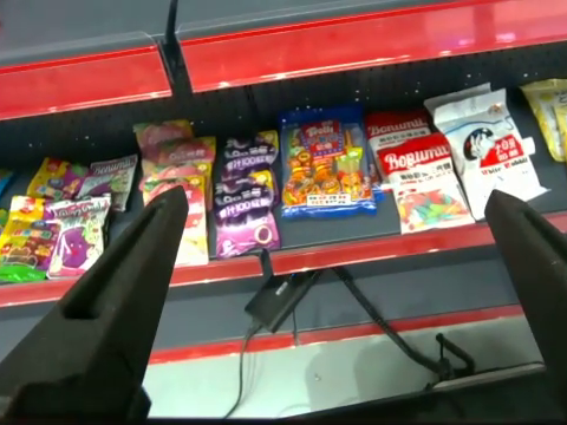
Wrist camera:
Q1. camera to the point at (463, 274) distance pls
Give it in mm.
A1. approx. 951 millimeters

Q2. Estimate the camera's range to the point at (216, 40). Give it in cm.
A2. approx. 30.6 centimeters

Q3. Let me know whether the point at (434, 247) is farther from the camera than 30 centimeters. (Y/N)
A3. Y

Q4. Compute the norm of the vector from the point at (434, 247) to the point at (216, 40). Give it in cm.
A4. approx. 48.5 centimeters

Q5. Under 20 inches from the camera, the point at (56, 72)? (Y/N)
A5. Y

